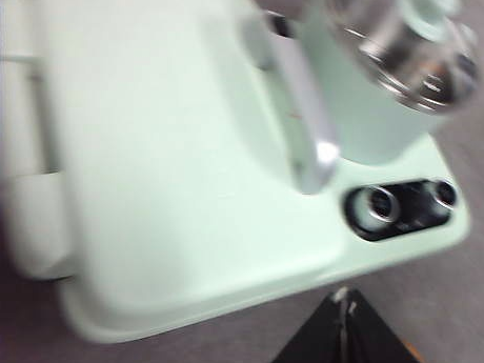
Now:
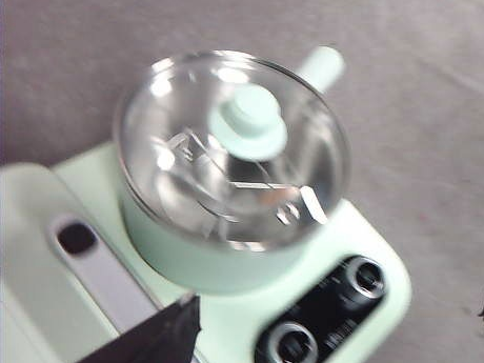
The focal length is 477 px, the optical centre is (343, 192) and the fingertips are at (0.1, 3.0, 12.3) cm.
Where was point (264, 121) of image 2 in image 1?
[445, 8]
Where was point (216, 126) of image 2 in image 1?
[402, 1]
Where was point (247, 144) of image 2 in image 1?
[419, 23]
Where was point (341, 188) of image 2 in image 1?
[461, 98]
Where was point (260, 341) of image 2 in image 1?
[351, 195]
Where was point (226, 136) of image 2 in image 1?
[406, 10]
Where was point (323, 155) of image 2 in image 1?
[448, 72]
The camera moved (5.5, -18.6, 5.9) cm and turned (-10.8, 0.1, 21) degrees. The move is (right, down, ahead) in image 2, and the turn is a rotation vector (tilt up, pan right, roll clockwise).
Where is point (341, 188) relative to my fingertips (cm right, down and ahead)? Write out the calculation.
In image 1: (461, 98)
Lens distortion: small
Without the rotation = (461, 98) rotated by (10.8, -0.1, -21) degrees = (407, -38)
Disparity in y = -38 − 188 = -226 px
Pixels from centre = -38 − 192 = -230 px
Depth = (focal length × move down − pixels from centre × move ahead) ÷ disparity = (477 × (-18.6) − (-230) × 5.9) ÷ (-226) = (-8872.2 − (-1357)) ÷ (-226) = -7515.2 ÷ (-226) = 33.3 cm
Right of the camera = (x − centre x) × depth ÷ focal length = (341 − 343) × 33.3 ÷ 477 = -0.1 cm
Down from the camera = (y − centre y) × depth ÷ focal length = (188 − 192) × 33.3 ÷ 477 = -0.3 cm
Offset = (right, down, depth) − fingertips = (-0.1, -0.3, 33.3) − (0.1, 3.0, 12.3) = (-0.2, -3.3, 21.0) cm
Between the fingers? no
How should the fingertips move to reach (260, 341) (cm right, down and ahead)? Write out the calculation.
In image 1: (351, 195)
Lens distortion: small
Without the rotation = (351, 195) rotated by (10.8, -0.1, -21) degrees = (334, 103)
Disparity in y = 103 − 341 = -238 px
Pixels from centre = 103 − 192 = -89 px
Depth = (focal length × move down − pixels from centre × move ahead) ÷ disparity = (477 × (-18.6) − (-89) × 5.9) ÷ (-238) = (-8872.2 − (-525.1)) ÷ (-238) = -8347.1 ÷ (-238) = 35.1 cm
Right of the camera = (x − centre x) × depth ÷ focal length = (260 − 343) × 35.1 ÷ 477 = -6.1 cm
Down from the camera = (y − centre y) × depth ÷ focal length = (341 − 192) × 35.1 ÷ 477 = 11.0 cm
Offset = (right, down, depth) − fingertips = (-6.1, 11.0, 35.1) − (0.1, 3.0, 12.3) = (-6.2, 8.0, 22.8) cm
Between the fingers? no
